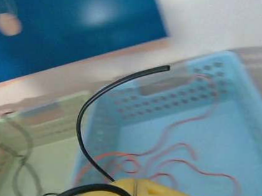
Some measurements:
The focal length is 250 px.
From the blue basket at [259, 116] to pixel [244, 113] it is 0.080 meters.
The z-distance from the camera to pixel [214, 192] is 0.271 meters.
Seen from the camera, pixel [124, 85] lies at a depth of 0.371 meters.
